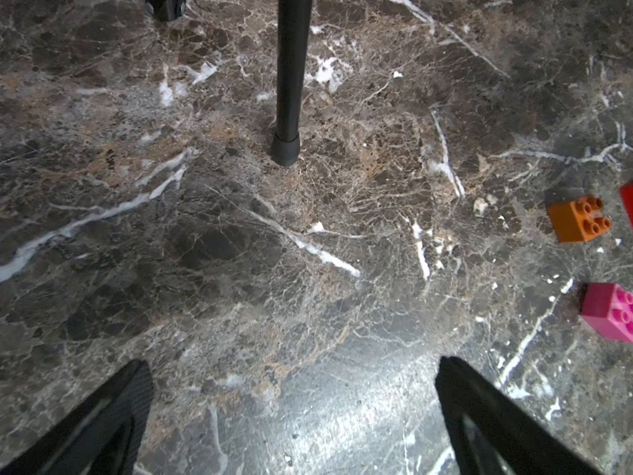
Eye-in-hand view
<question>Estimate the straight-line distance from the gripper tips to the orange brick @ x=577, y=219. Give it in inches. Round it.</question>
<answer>11 in.</answer>
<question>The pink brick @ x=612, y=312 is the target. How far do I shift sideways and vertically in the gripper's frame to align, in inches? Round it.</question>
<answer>10 in to the right, 4 in down.</answer>
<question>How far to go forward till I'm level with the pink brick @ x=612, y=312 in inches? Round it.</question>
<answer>4 in.</answer>
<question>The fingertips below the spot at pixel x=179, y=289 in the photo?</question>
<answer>Yes.</answer>
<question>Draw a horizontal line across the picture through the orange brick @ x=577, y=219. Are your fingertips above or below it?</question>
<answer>Below.</answer>
